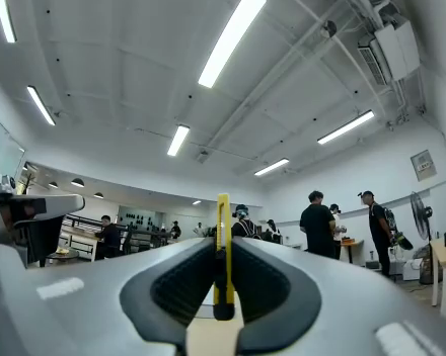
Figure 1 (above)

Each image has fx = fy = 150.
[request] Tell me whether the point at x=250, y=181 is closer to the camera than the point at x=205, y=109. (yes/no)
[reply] No
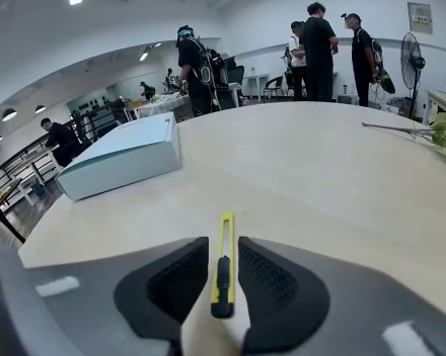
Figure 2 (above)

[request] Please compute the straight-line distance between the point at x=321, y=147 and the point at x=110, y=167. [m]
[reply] 0.37 metres
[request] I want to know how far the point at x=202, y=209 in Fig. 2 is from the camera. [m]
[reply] 0.18 metres
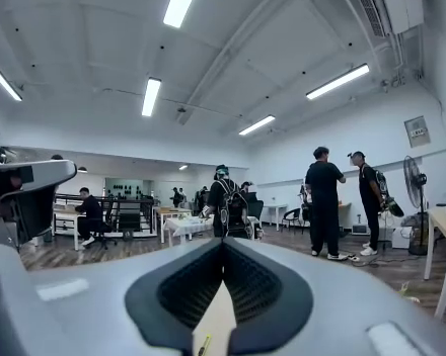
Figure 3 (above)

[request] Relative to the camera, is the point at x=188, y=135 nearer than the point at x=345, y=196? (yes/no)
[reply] No
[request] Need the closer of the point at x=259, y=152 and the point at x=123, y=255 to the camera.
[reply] The point at x=123, y=255
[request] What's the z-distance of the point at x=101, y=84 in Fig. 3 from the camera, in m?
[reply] 2.71 metres
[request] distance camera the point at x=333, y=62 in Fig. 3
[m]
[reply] 2.11 metres
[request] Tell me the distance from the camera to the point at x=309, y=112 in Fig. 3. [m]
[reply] 3.73 metres
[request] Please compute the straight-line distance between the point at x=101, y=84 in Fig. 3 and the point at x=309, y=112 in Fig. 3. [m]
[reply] 5.53 metres
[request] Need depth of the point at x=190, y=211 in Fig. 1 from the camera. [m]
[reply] 6.57 metres
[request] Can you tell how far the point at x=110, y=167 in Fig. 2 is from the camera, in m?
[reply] 0.23 metres
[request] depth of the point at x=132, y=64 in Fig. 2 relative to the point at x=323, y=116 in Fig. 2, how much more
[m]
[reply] 4.09 metres
